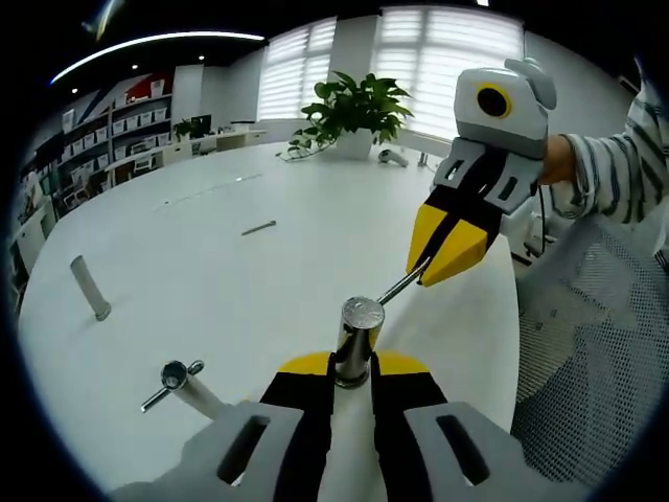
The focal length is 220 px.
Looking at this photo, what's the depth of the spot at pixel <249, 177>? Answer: approximately 19.2 inches
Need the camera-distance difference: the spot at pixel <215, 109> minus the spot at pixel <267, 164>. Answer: approximately 117.9 inches
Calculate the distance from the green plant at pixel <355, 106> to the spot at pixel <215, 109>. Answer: approximately 203.9 inches
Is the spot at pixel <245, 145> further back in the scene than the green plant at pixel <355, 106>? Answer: yes
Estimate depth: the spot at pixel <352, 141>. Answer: approximately 28.5 inches
